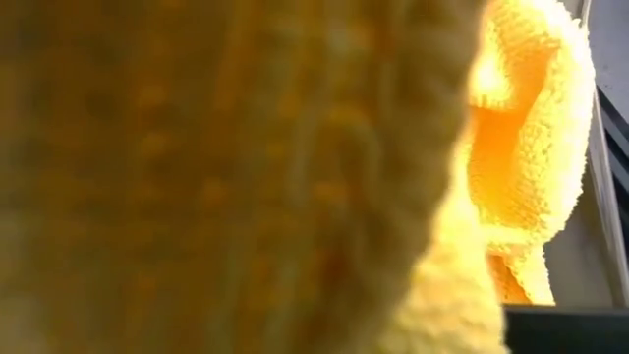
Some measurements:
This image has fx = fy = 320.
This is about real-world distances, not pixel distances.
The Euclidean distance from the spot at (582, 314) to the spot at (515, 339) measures 0.008 metres.
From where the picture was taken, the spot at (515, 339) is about 0.037 metres away.
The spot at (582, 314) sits 0.036 metres from the camera.
